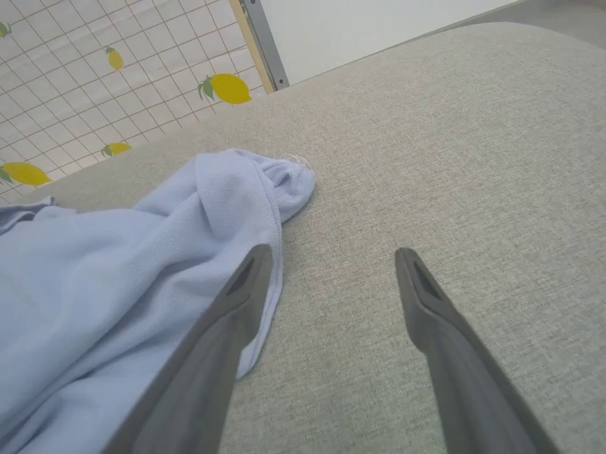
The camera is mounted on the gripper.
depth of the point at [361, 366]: 13.0cm
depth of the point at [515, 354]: 11.7cm
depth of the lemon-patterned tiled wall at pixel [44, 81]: 65.6cm
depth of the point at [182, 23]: 63.0cm
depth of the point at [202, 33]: 64.8cm
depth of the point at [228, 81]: 72.3cm
